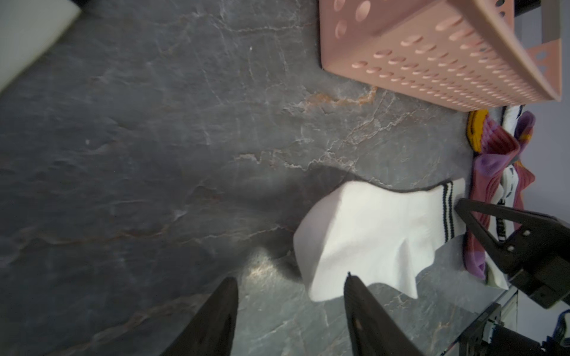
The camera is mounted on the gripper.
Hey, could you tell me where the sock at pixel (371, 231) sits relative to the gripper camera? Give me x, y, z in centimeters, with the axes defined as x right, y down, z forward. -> (6.8, 4.3, 16.4)
